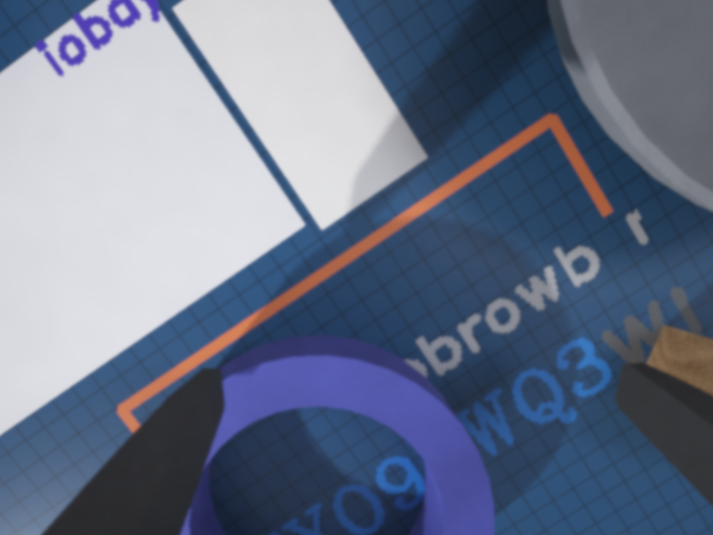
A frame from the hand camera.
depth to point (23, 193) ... 14.1 cm
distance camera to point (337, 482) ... 15.7 cm
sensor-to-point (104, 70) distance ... 13.9 cm
